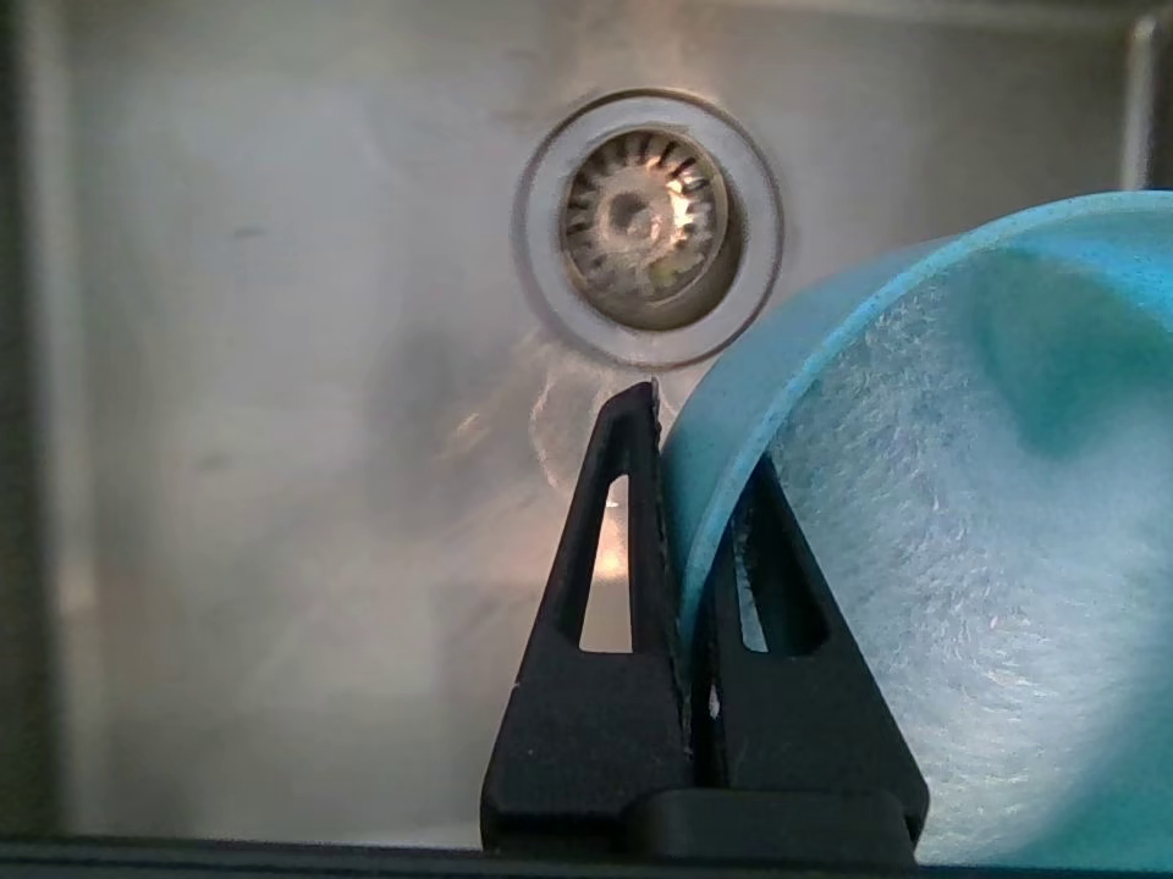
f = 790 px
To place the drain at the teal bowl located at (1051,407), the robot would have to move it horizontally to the right in the image.
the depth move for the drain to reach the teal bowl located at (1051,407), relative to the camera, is closer
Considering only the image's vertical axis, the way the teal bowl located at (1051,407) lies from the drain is down.
